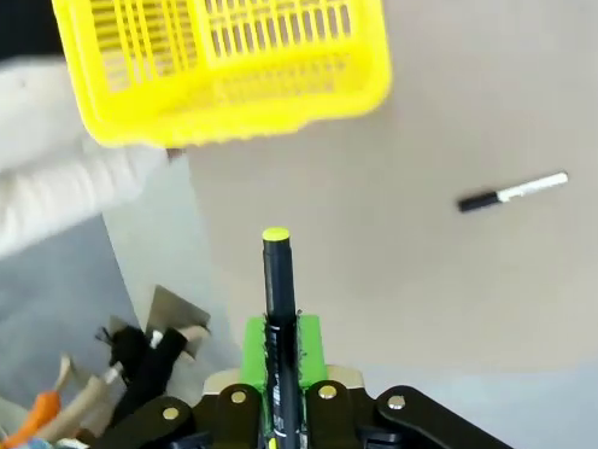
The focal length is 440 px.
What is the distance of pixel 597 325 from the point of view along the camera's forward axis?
498 millimetres

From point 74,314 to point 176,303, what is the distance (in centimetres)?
79.0

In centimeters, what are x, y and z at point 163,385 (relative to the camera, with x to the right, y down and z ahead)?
(-59.7, 72.7, 180.1)

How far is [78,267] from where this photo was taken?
2021 mm

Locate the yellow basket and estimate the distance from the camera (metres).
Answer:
(209, 24), 0.460 metres

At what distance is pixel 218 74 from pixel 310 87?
18.4 cm

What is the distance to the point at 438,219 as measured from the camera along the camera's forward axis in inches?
19.65

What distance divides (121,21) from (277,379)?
0.361 metres

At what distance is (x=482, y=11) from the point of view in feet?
1.266

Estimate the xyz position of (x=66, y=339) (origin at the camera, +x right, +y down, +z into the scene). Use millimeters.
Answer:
(-1414, 723, 2358)

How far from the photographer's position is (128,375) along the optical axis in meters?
2.016

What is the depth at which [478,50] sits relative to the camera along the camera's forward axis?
1.332ft

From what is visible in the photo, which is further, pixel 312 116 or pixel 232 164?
pixel 232 164

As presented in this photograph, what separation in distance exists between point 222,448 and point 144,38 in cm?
40.1

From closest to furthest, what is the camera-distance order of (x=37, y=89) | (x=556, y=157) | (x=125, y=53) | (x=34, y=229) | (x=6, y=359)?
(x=125, y=53), (x=37, y=89), (x=556, y=157), (x=34, y=229), (x=6, y=359)

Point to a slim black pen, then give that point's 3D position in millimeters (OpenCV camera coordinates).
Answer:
(276, 275), at (-7, 16, 139)

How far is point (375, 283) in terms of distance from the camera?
0.559 metres

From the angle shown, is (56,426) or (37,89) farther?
(56,426)

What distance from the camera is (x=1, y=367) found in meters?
2.897
